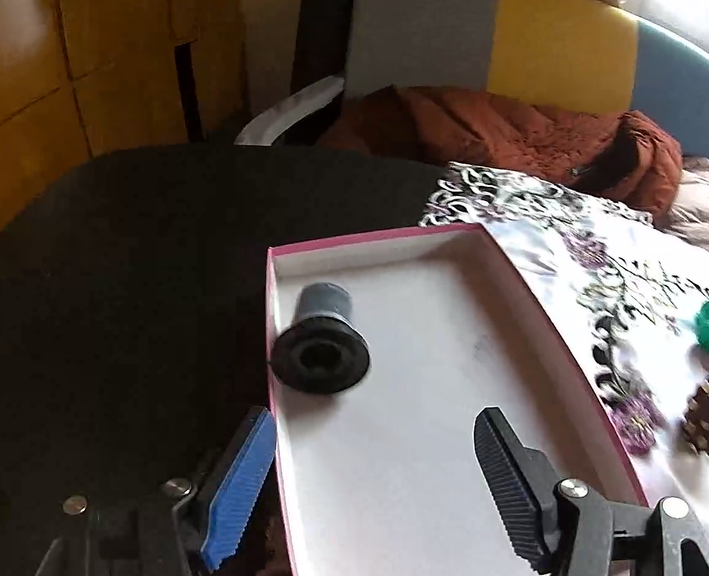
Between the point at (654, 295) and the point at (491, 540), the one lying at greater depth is the point at (654, 295).
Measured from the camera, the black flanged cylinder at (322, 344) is 21.3 cm away.
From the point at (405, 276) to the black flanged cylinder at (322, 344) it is 12.0 cm.
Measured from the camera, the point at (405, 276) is 30.8 cm away.
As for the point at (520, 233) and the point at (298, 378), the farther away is the point at (520, 233).
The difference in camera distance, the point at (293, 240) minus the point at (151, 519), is 29.3 cm.
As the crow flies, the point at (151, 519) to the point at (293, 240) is 30.8 cm.
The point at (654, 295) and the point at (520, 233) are 16.2 cm apart.
